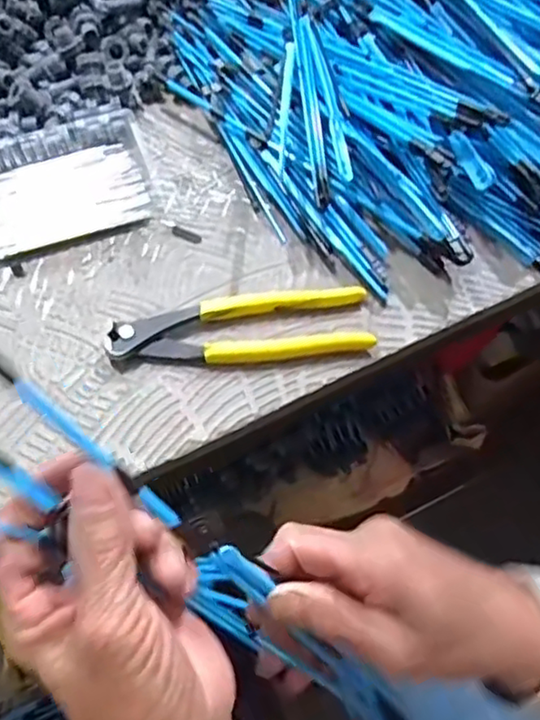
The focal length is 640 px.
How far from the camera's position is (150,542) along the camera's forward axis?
241 mm

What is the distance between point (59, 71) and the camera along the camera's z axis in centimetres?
52.3

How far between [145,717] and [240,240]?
0.318 m

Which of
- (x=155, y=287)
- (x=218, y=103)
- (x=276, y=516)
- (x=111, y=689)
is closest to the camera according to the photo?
(x=111, y=689)

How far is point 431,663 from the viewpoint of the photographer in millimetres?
262

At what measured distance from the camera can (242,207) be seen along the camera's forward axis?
47.2 centimetres

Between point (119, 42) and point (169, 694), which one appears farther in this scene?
point (119, 42)

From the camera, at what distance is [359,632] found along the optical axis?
0.267m

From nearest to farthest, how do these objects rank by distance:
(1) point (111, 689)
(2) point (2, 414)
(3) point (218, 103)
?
(1) point (111, 689)
(2) point (2, 414)
(3) point (218, 103)

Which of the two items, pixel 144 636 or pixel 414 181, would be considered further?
pixel 414 181

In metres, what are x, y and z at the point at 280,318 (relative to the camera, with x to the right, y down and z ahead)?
(0.006, -0.027, 0.422)

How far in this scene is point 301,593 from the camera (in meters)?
0.274

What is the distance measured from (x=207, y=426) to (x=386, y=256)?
0.565 feet

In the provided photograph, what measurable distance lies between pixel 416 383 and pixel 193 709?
78.7 centimetres

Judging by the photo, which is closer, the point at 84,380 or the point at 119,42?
the point at 84,380

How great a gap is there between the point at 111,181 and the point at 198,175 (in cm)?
6.5

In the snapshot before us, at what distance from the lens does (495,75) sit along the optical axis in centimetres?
44.1

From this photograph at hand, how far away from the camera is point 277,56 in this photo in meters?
0.489

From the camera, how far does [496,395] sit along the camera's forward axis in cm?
99.5

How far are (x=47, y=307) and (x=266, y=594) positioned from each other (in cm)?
25.0

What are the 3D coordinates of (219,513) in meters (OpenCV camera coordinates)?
(-0.072, 0.220, 0.918)

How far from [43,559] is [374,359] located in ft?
0.781

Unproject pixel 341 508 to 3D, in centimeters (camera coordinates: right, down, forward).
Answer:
(10.8, 22.4, 97.5)
